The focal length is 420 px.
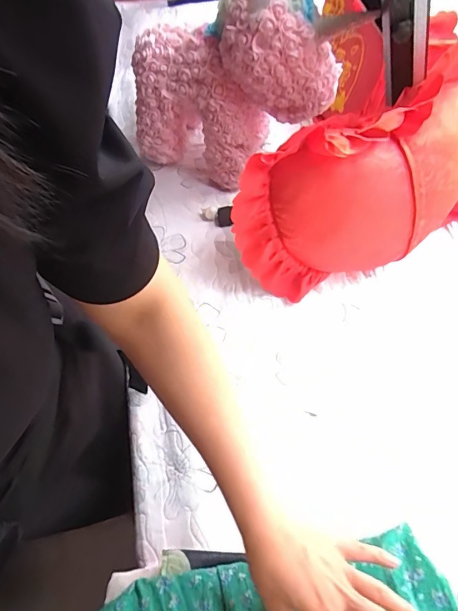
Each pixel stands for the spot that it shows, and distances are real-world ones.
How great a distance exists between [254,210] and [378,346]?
297 mm

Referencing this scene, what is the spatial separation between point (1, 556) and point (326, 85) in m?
0.73

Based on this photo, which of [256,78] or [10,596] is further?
[10,596]

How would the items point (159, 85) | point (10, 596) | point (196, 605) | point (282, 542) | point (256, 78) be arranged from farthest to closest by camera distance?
point (10, 596)
point (159, 85)
point (256, 78)
point (196, 605)
point (282, 542)

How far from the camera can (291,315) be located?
0.71 m

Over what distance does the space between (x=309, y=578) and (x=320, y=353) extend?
36.1cm

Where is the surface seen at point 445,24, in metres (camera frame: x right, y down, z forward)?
(0.335, -0.437, 0.653)

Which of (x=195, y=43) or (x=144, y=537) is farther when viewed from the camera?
(x=195, y=43)

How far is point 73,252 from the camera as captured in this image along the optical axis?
24.1 cm

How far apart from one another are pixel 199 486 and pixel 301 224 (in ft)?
1.29

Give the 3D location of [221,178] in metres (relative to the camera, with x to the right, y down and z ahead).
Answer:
(-0.015, -0.243, 0.794)

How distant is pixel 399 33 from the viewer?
1.737 ft

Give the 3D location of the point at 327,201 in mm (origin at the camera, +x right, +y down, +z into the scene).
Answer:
(132, -141, 571)

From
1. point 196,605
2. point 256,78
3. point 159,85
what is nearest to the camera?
point 196,605

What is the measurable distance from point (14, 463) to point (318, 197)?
462 millimetres

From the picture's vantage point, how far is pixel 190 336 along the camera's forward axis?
1.117ft

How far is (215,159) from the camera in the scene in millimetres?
766

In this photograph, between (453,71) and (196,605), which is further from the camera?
(453,71)

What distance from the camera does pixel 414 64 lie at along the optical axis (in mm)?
632

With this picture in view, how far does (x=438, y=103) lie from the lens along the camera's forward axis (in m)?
0.57

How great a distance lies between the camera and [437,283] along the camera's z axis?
2.381 ft

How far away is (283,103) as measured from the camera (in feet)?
2.14

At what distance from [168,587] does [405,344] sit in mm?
485
